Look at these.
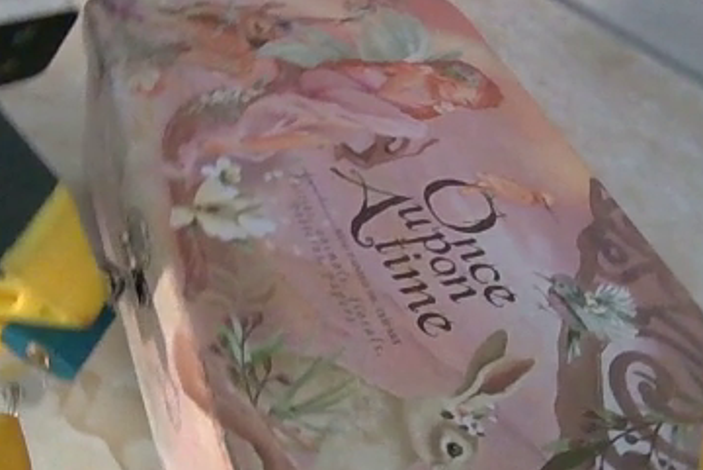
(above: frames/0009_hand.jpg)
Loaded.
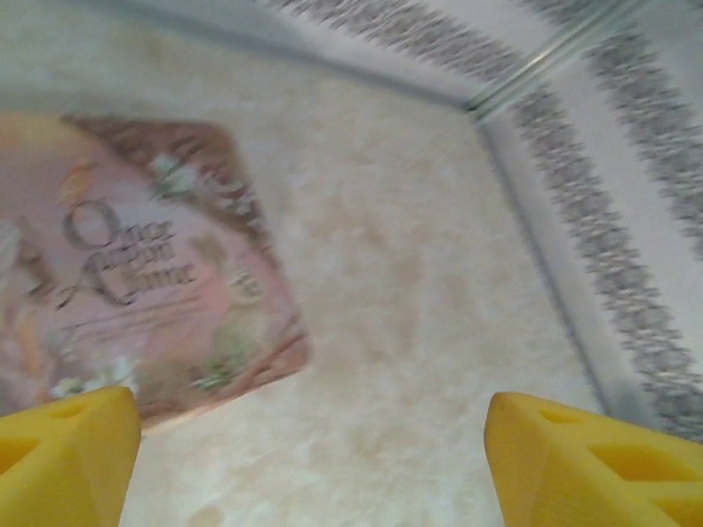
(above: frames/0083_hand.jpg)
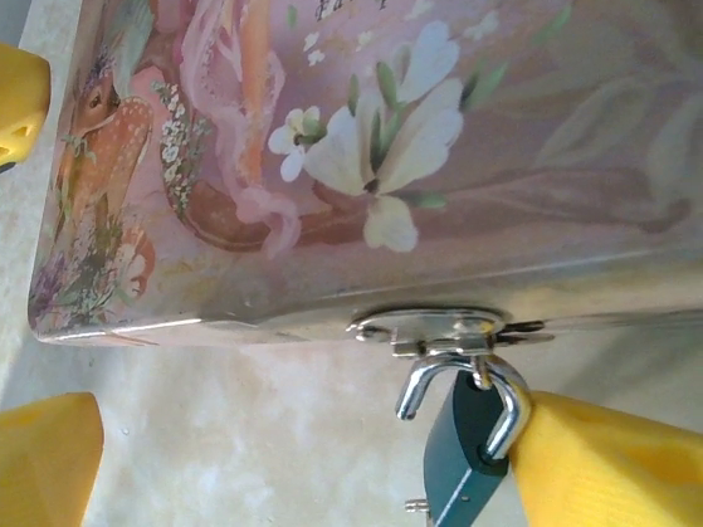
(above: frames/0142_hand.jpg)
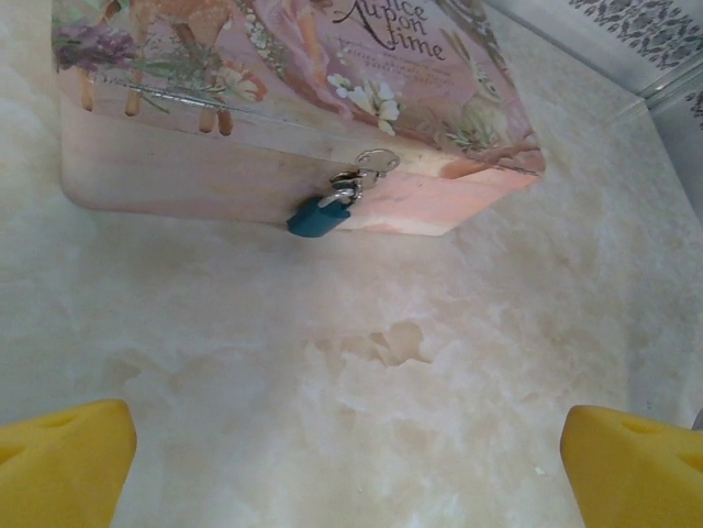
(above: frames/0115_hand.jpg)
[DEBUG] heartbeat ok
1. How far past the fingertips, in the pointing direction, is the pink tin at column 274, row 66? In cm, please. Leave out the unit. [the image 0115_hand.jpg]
11.8
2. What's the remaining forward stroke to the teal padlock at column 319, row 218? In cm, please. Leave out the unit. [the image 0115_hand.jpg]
13.9
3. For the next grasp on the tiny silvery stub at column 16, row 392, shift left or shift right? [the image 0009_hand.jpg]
left
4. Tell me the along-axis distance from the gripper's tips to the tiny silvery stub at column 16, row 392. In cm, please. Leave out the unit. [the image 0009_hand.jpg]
15.3
